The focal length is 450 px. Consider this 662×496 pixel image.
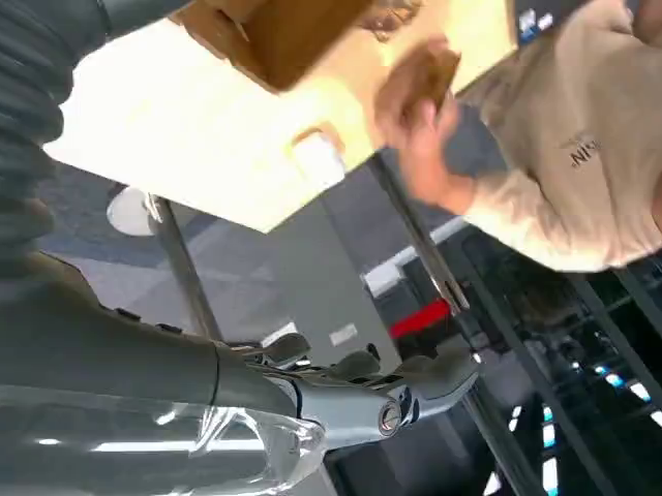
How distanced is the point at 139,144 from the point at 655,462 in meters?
3.69

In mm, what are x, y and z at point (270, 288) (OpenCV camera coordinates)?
(-376, 257, 2833)

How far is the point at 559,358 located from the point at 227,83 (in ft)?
11.68

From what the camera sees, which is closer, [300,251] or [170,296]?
[300,251]

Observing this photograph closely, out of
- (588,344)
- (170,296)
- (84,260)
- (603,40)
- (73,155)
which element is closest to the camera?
(73,155)

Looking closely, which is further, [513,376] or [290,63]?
[513,376]

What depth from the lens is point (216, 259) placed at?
2.22m

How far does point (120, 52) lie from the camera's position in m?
0.33

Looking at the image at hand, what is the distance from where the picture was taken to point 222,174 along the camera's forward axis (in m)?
0.52

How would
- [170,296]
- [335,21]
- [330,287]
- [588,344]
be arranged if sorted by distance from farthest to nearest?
[588,344]
[170,296]
[330,287]
[335,21]

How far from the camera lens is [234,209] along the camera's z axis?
0.59 meters

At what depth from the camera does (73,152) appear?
1.309 ft

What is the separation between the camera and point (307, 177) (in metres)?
0.56

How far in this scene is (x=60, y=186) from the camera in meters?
1.43

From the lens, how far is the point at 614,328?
3.11 metres

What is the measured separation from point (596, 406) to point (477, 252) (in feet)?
4.75

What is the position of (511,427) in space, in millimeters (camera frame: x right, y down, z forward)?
(1375, 1368, 3314)

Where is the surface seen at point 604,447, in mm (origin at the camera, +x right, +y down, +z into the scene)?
(1913, 1402, 2995)

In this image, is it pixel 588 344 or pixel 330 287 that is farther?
pixel 588 344

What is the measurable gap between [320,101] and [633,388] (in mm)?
3507

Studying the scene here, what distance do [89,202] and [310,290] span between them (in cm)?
90.7

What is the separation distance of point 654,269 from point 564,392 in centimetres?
112.1

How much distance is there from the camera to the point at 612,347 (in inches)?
123.53
